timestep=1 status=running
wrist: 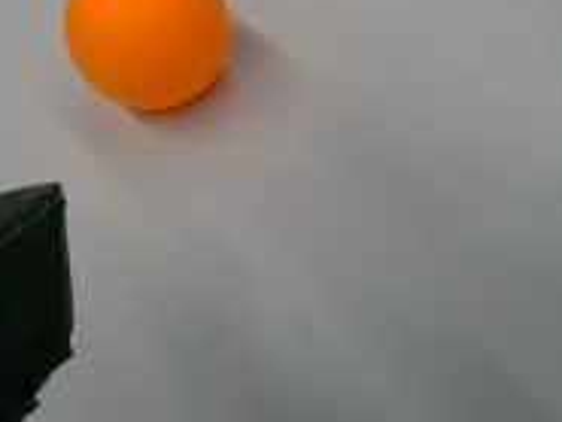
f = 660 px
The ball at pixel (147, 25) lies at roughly 147 millimeters from the camera.
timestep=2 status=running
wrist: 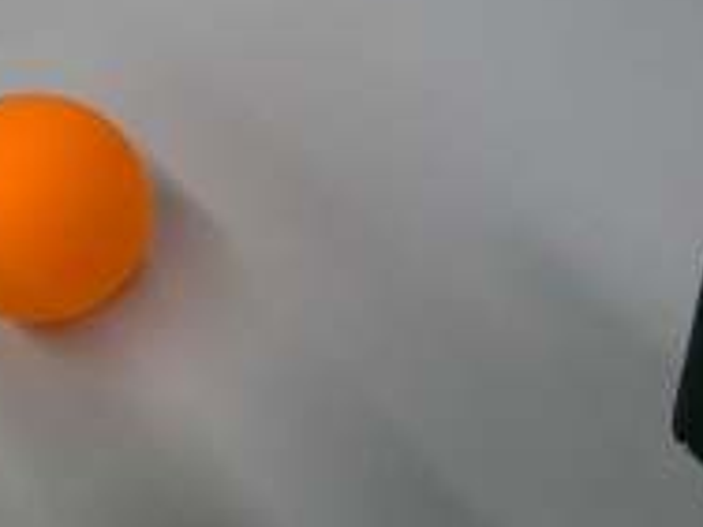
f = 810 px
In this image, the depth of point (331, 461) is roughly 137 millimeters.
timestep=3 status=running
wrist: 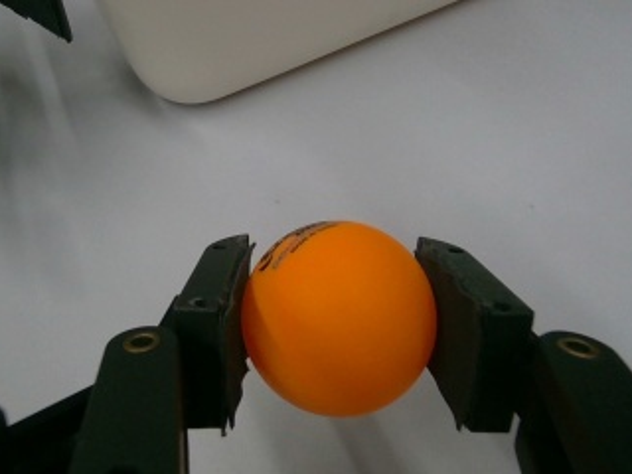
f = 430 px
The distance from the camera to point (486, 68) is 230 millimeters.
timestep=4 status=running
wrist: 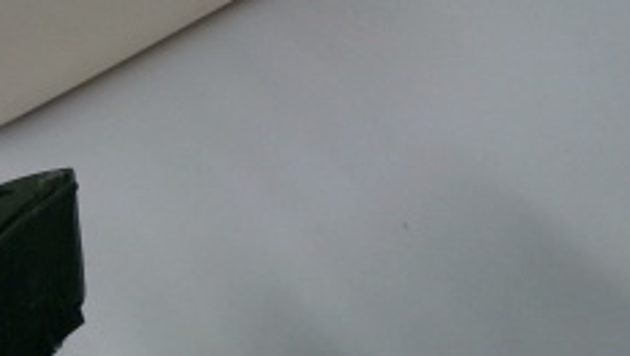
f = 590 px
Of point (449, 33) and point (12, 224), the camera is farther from point (449, 33).
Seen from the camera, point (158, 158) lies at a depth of 215 millimeters.
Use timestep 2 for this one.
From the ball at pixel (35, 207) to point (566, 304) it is 94 millimeters.
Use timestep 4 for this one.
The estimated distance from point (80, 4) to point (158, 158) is 62 millimeters.
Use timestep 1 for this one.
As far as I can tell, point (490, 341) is 131 millimeters from the camera.
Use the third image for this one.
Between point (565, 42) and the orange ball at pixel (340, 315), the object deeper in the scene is point (565, 42).
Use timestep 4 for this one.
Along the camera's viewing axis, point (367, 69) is 237 millimeters out.
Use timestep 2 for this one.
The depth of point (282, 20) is 187 millimeters.
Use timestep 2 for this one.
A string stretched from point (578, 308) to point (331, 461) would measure 52 millimeters.
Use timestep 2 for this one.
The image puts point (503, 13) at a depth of 191 millimeters.
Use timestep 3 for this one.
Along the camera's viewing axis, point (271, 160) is 199 millimeters out.
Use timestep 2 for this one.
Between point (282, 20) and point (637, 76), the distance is 77 millimeters.
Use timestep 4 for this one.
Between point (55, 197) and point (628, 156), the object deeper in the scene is point (628, 156).
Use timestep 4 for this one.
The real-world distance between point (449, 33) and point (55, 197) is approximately 200 millimeters.
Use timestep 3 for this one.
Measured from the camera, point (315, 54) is 224 millimeters away.
